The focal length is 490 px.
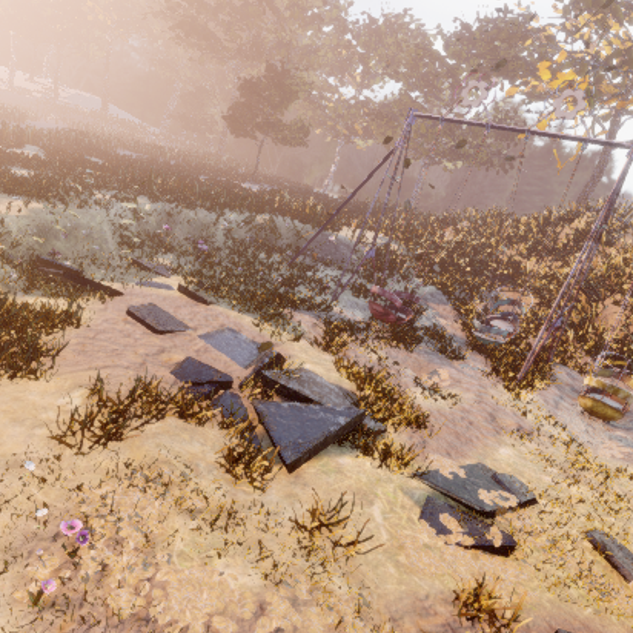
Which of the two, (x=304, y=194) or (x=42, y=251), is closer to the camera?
(x=42, y=251)

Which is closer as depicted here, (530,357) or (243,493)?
(243,493)

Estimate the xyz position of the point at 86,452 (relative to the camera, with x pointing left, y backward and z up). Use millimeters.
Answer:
(2826, -5754, -1672)

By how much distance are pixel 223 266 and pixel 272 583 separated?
13.2 metres

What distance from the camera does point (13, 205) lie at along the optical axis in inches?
532

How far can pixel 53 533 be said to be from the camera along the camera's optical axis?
14.8ft

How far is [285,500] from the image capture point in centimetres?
644

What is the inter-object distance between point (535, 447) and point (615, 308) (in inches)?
449

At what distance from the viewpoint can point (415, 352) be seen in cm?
1427

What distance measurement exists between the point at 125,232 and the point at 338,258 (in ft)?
30.7

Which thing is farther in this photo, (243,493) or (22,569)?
(243,493)

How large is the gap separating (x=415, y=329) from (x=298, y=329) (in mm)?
4625

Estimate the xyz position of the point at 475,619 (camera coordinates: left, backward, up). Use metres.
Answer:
(-1.71, -5.52, -3.32)

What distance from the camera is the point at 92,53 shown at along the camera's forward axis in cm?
7570

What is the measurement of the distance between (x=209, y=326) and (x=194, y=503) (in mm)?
6357

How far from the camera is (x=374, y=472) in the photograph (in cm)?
764

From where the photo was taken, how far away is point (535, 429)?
35.4 feet

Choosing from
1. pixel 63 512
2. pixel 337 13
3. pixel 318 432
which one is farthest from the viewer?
pixel 337 13

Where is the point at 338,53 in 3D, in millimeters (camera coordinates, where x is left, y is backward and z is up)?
(-2219, -55171, 28985)

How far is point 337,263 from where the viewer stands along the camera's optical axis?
21.9 meters

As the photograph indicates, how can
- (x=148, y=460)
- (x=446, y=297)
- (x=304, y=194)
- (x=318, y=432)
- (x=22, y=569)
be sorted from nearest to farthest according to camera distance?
(x=22, y=569)
(x=148, y=460)
(x=318, y=432)
(x=446, y=297)
(x=304, y=194)

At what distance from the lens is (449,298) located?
1966cm

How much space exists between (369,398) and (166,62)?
73.0 metres
